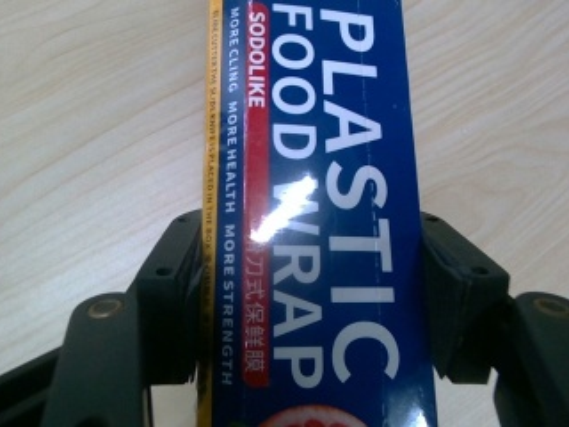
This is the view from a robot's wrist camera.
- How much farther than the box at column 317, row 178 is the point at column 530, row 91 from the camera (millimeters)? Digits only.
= 133
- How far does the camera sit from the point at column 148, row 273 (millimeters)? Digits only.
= 72
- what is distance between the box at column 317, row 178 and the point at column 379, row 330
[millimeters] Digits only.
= 36
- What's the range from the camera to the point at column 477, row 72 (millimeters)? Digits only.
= 218
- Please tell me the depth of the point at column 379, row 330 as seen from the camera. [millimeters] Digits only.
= 84
